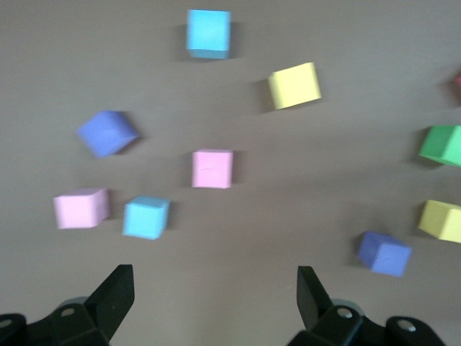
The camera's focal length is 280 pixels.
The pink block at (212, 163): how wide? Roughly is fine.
0.07 m
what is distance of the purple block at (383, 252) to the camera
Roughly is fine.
0.53 m
